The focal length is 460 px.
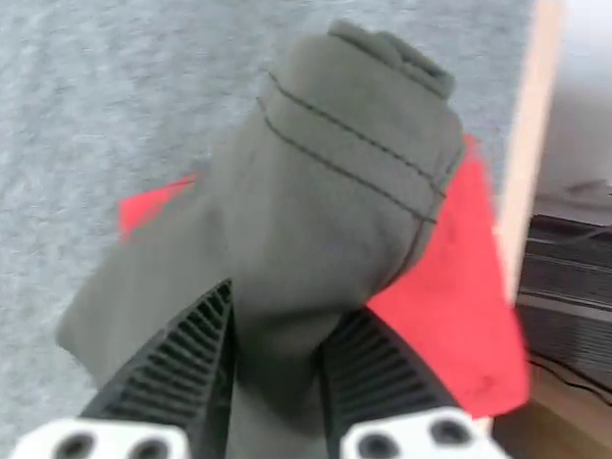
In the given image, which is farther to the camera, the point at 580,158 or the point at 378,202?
the point at 580,158

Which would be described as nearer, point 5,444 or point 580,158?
point 5,444

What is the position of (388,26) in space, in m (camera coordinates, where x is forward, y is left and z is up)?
(0.275, -0.049, 0.121)

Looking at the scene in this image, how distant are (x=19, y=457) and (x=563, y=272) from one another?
144.5cm

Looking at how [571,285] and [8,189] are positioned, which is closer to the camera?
[8,189]

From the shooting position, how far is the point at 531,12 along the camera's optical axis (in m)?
0.268

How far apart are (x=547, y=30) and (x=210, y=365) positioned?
0.913 ft

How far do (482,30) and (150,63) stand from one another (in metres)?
0.204

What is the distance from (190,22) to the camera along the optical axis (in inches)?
11.41

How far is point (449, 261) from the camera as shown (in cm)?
22.6

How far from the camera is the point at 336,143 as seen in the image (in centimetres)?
10.1

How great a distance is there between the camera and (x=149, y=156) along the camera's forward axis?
290mm

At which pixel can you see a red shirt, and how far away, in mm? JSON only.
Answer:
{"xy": [462, 290], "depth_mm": 226}

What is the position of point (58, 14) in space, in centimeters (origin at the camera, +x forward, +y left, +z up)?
(30.0, 16.1, 14.0)

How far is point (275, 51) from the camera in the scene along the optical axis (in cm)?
28.4

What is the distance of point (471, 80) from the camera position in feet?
0.886

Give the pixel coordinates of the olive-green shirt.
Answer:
(329, 187)

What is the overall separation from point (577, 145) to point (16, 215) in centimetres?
91.3

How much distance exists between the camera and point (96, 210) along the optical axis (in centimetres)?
29.1
